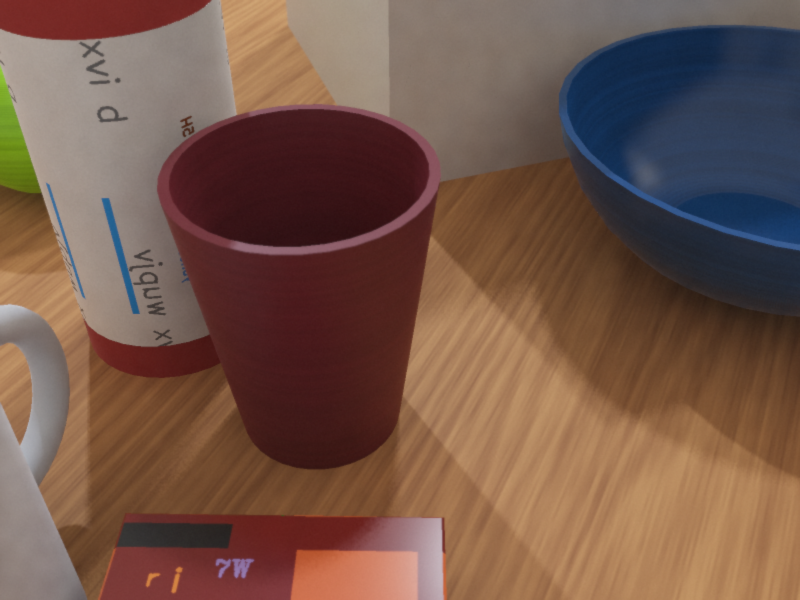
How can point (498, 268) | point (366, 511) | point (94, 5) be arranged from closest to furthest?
point (94, 5) → point (366, 511) → point (498, 268)

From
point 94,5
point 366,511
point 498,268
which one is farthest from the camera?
point 498,268

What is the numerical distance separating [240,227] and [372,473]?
0.09 meters

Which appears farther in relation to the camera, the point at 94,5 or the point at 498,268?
the point at 498,268

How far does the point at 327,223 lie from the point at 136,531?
109mm

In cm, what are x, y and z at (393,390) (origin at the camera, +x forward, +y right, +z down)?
(25.7, -0.2, 2.7)

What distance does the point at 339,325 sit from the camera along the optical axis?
0.716 feet

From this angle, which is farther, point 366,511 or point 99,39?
point 366,511

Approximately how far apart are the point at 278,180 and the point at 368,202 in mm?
28

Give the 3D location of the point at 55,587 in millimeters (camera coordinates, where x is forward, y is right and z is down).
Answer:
(197, -80, 66)

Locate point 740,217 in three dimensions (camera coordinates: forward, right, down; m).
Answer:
(0.362, 0.145, -0.035)

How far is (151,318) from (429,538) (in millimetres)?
122

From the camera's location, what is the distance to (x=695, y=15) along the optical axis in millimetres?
382

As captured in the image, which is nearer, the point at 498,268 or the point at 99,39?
the point at 99,39

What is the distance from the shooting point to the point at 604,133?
365 mm

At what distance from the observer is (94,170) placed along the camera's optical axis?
242mm

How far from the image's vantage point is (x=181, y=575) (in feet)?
0.68

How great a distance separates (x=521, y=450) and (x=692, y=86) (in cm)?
20.8

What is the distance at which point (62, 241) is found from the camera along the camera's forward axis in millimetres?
271

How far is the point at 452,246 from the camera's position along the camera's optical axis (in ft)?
1.16

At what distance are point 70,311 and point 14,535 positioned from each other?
6.32 inches

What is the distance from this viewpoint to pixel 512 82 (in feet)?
1.22

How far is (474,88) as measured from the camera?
0.37 m
